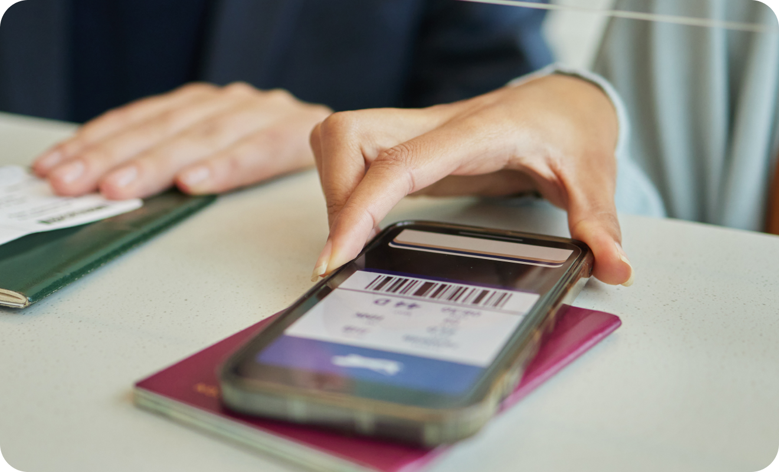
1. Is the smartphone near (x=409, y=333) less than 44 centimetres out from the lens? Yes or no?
yes
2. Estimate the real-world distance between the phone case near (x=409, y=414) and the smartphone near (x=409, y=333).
4.5 centimetres
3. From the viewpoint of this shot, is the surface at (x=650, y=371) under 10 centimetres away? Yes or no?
no
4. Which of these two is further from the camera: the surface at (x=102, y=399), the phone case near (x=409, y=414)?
the surface at (x=102, y=399)
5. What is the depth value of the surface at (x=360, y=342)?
29.5 centimetres
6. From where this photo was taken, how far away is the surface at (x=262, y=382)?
27.2 centimetres
